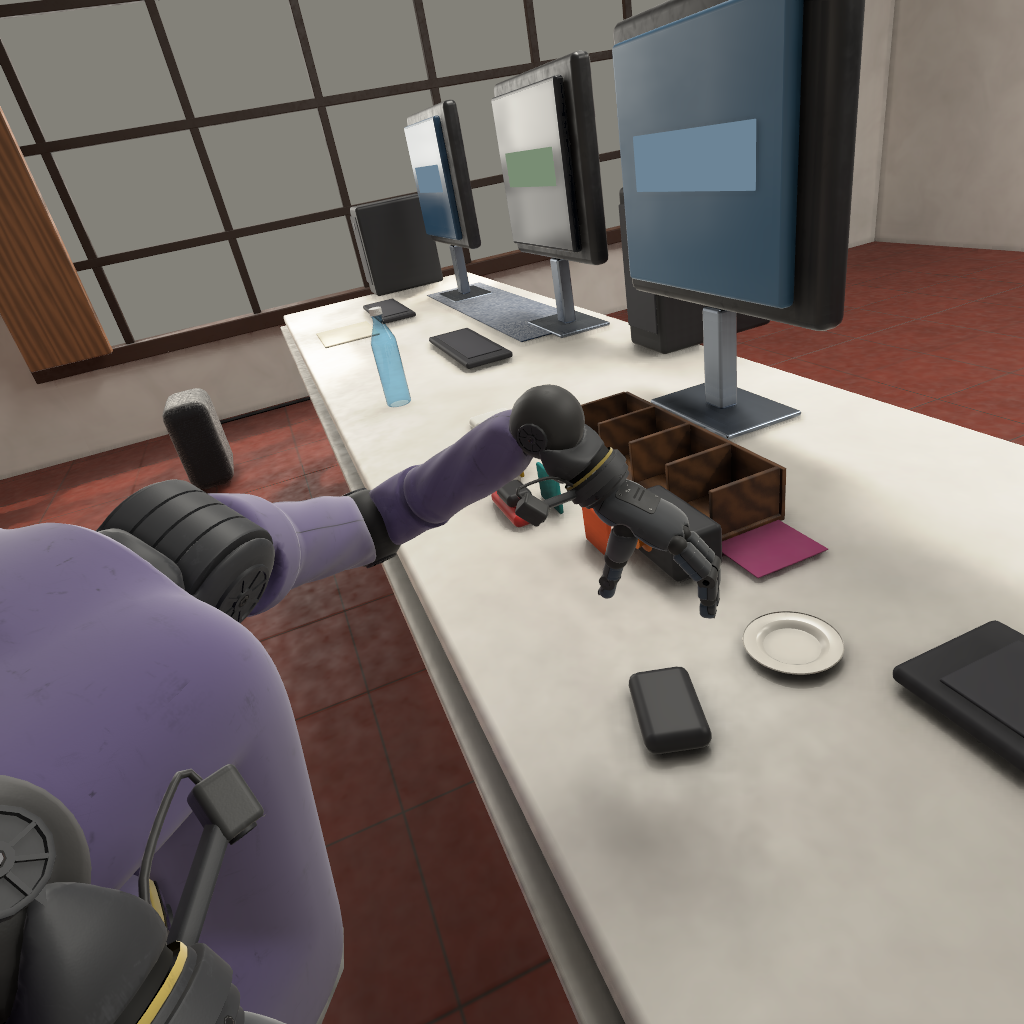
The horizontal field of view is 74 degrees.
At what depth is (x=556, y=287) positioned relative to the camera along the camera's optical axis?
2.217m

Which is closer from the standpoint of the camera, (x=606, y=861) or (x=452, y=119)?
(x=606, y=861)

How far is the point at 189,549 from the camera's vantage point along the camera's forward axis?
458 mm

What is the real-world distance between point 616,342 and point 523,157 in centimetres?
63.6

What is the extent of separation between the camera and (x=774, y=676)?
0.760 metres

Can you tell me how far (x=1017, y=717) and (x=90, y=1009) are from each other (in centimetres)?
73.6

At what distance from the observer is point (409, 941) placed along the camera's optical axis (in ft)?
4.292

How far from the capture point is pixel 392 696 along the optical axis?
1.917 m

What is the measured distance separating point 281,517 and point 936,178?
21.164ft

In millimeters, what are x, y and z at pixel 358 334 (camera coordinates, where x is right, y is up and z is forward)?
(-611, 707, 2673)

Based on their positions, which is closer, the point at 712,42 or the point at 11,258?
the point at 712,42

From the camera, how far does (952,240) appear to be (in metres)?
5.320

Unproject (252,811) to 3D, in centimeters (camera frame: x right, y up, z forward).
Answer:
(-10.2, -11.8, 26.5)

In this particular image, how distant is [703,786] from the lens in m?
0.653

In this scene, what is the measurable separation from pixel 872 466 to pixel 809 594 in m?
0.383

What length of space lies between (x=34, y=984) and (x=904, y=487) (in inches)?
45.77

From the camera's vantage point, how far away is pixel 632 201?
4.582ft

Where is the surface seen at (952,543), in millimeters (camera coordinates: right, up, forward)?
(599, -43, 914)

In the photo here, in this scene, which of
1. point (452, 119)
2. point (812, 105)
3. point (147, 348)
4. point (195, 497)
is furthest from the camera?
point (147, 348)

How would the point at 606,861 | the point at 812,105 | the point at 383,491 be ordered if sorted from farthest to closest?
the point at 812,105, the point at 383,491, the point at 606,861

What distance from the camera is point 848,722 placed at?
69.0 centimetres

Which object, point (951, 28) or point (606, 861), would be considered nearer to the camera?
point (606, 861)

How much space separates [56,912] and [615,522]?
509 mm
